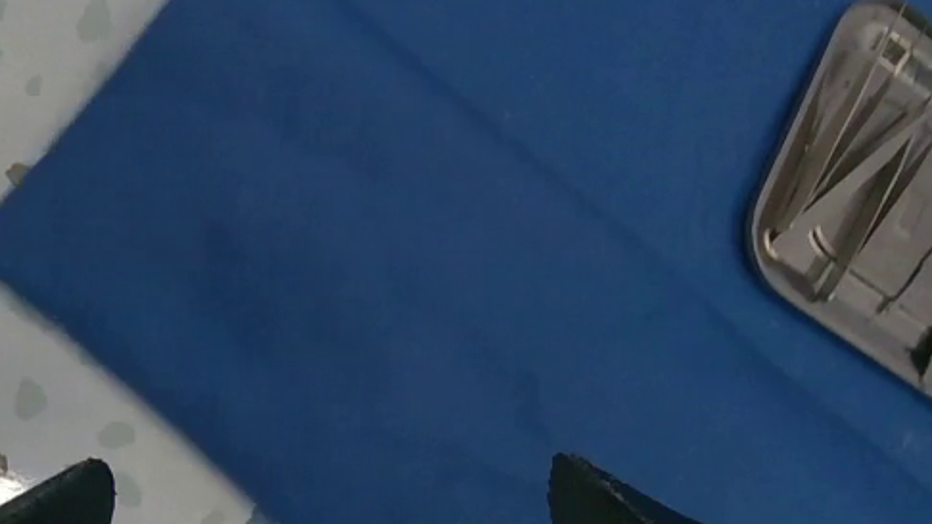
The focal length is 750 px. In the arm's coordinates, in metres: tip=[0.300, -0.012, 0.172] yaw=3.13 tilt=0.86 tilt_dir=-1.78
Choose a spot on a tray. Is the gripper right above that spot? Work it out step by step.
Tray: at (879, 217)
Going straight down, the gripper lands at: (257, 406)
Gap right in the image ≈ 0.313 m
Gap up in the image ≈ 0.093 m
Image right, in the arm's axes = (cos(yaw), sin(yaw)) = (cos(3.13), sin(3.13)) = (-1.000, 0.012)
Image up, in the arm's axes = (-sin(yaw), cos(yaw)) = (-0.012, -1.000)
Move = gap right × image right + gap up × image up = 0.313 × (-1.000, 0.012) + 0.093 × (-0.012, -1.000) = (-0.314, -0.089) m
Goal = tip + move = (0.300, -0.012) + (-0.314, -0.089) = (-0.014, -0.101) m
Distance to move = √((-0.314)² + (-0.089)²) = 0.326 m
Lined up (within 0.02 m)? 0.326 ≥ 0.02, so no
